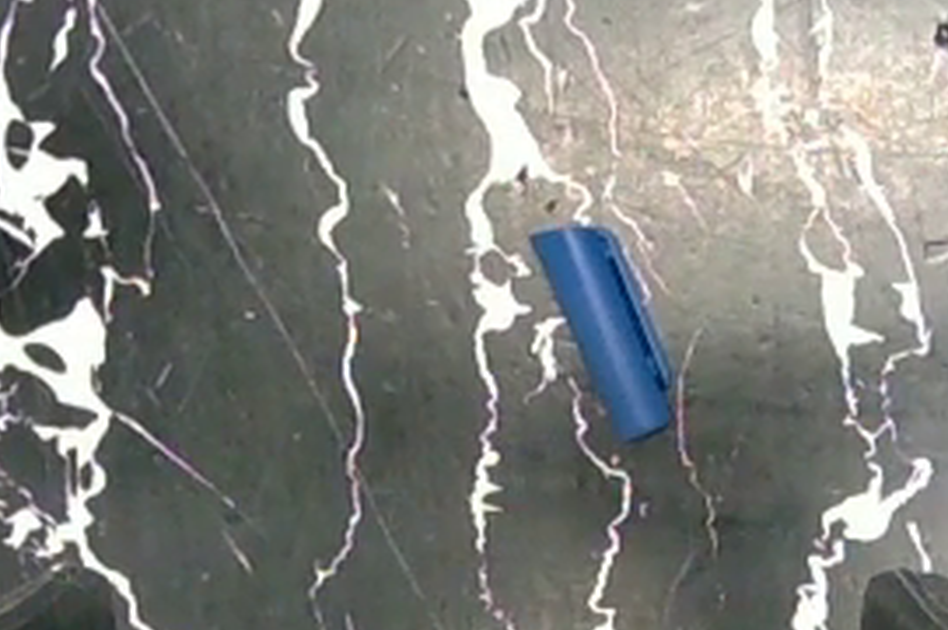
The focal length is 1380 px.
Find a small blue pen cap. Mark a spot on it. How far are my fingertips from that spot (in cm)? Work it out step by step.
Where the fingertips would meet: at (483, 595), depth ~ 14.9 cm
Small blue pen cap: at (603, 330), depth ~ 25.6 cm
Ahead = object depth - fingertip depth = 25.6 - 14.9 = 10.7 cm
Right of the fingertips ~ 1.6 cm
Down from the fingertips ~ -3.7 cm
Distance = sqrt(ahead**2 + right**2 + down**2) = sqrt(10.7**2 + 1.6**2 + (-3.7)**2) = 11.4 cm
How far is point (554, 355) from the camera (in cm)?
26.5
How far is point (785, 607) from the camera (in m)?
0.265
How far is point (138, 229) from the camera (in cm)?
27.2
